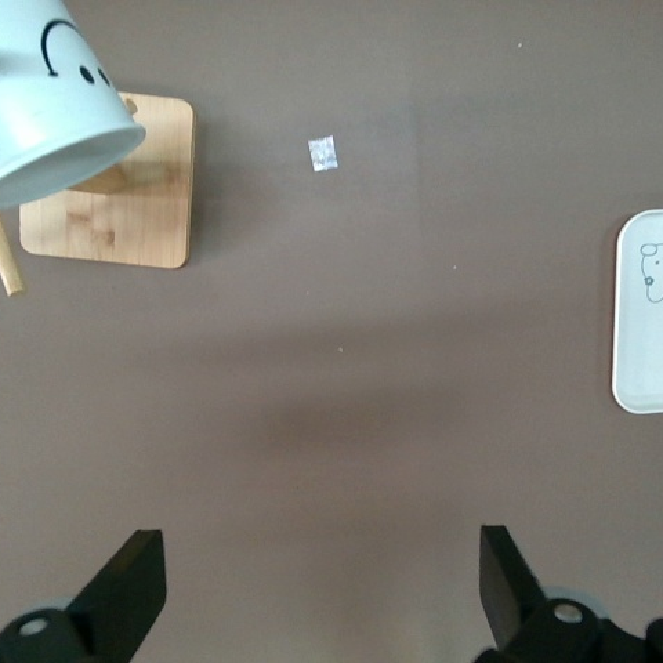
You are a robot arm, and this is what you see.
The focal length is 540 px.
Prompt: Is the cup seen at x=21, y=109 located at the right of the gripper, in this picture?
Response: No

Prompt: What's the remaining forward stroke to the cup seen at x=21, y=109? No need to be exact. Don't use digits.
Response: Four inches

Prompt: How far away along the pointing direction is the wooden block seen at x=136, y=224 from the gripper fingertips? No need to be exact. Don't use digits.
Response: Fifteen inches

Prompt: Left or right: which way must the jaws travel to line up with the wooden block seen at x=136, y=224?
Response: Left

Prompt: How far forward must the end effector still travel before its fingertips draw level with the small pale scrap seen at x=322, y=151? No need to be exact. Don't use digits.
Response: Fifteen inches

